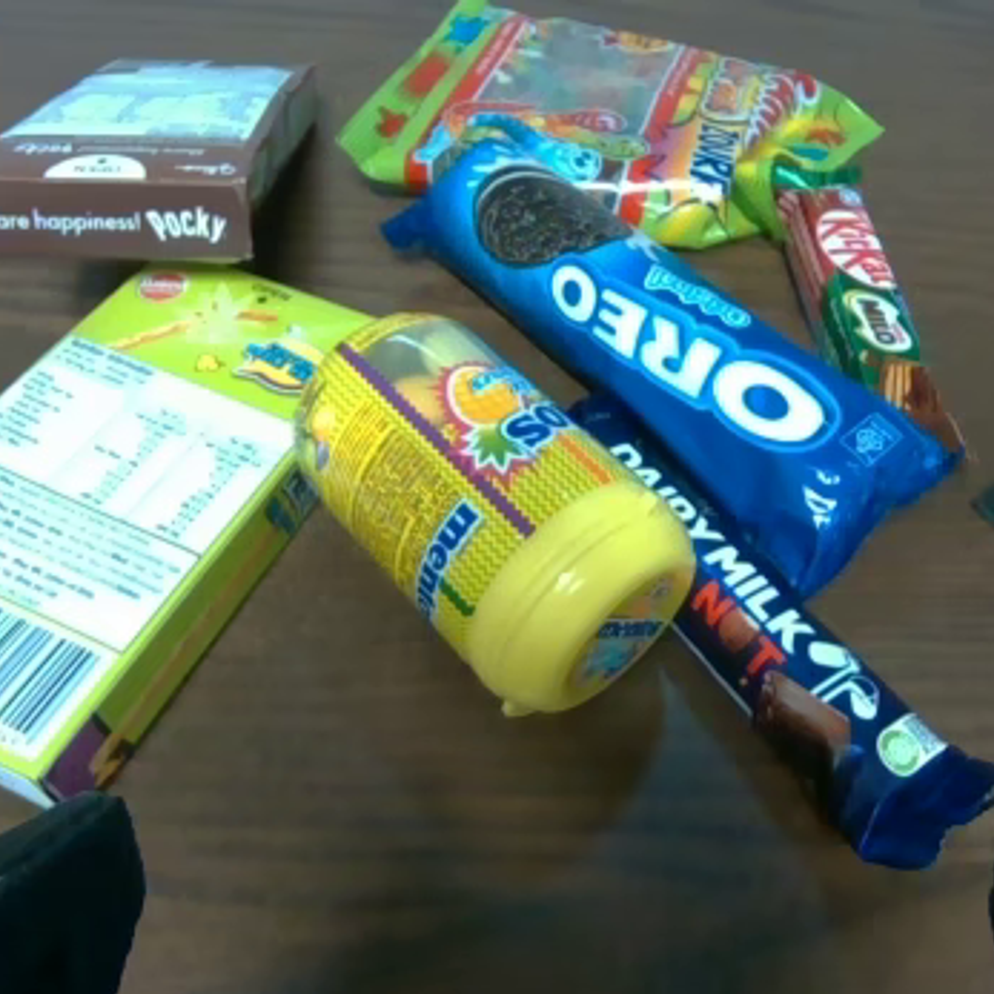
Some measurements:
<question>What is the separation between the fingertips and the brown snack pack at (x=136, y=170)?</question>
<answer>224 millimeters</answer>
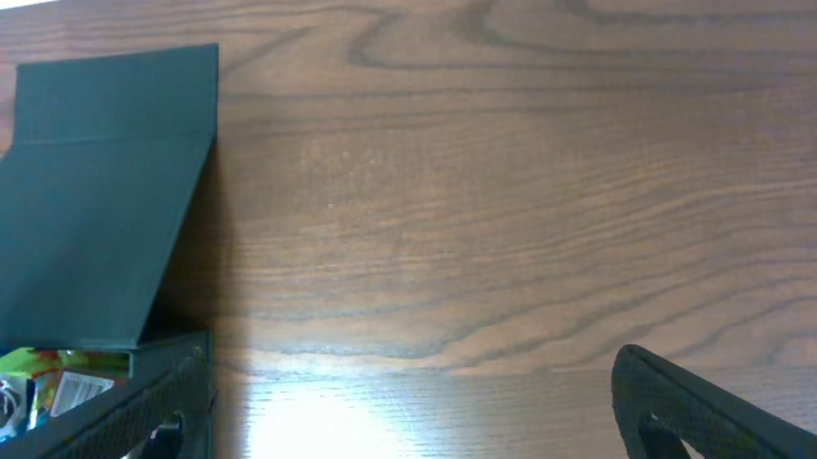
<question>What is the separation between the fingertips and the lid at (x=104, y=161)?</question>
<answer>370 millimeters</answer>
